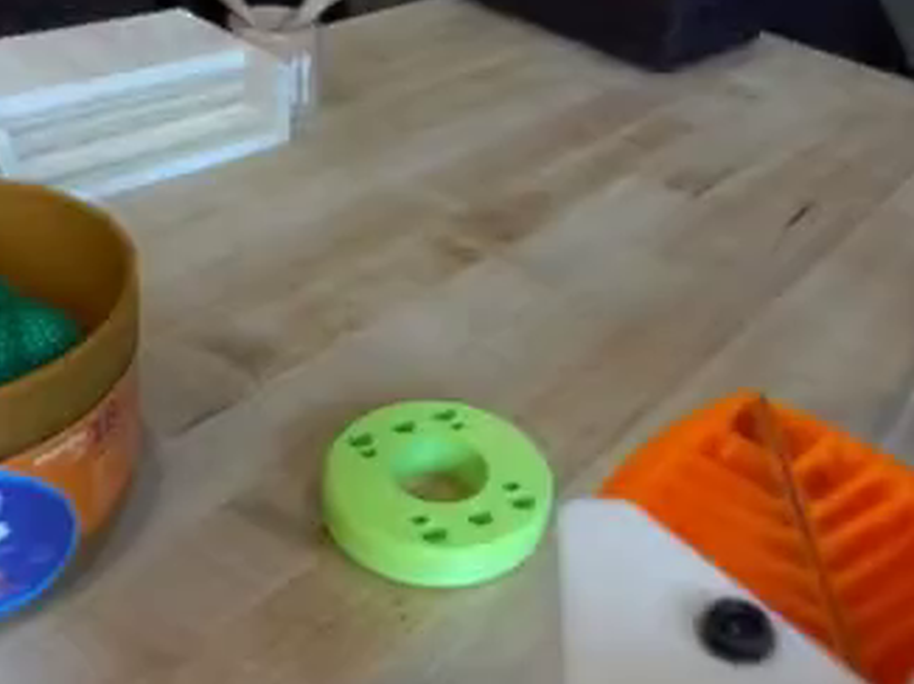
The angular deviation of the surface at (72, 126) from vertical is 11 degrees.
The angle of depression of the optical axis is 34 degrees.
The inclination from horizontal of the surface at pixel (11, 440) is 87 degrees.
